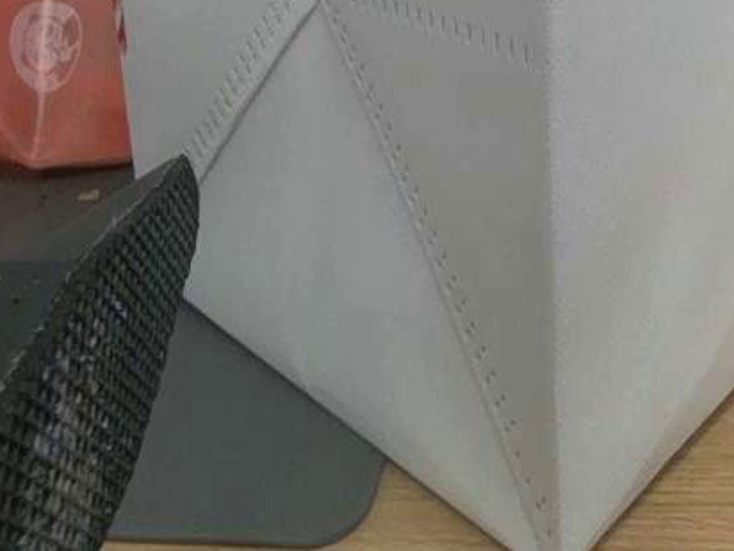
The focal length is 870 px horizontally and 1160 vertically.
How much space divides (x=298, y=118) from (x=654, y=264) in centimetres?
9.3

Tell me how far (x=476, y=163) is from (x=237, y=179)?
9.9 cm

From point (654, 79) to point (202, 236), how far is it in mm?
154

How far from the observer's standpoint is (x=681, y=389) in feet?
0.664

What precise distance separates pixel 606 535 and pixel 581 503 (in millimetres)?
20

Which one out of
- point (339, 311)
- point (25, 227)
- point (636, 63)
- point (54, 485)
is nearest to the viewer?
point (54, 485)

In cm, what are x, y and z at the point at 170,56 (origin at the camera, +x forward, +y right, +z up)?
(26.7, -5.9, 5.0)

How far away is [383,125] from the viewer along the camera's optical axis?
195 millimetres

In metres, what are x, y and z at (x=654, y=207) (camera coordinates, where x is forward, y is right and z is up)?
(0.181, 0.062, 0.011)

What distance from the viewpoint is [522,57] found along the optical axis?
0.517 feet

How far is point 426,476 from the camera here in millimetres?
217

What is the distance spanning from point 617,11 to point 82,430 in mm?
111

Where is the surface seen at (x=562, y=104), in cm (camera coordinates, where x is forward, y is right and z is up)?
(15.7, 3.6, 2.4)

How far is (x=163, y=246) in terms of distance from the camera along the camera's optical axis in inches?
4.59

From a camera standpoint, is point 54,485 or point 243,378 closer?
point 54,485

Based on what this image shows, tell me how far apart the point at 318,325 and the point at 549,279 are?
0.087 metres

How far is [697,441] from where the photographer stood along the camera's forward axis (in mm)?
220

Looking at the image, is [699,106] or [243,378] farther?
[243,378]

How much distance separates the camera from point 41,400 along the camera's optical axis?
92 millimetres

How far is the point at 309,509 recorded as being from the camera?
0.225m

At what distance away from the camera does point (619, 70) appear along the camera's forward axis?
0.538 ft

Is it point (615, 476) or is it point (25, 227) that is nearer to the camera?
point (615, 476)

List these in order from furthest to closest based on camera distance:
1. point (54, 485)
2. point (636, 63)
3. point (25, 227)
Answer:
point (25, 227) → point (636, 63) → point (54, 485)
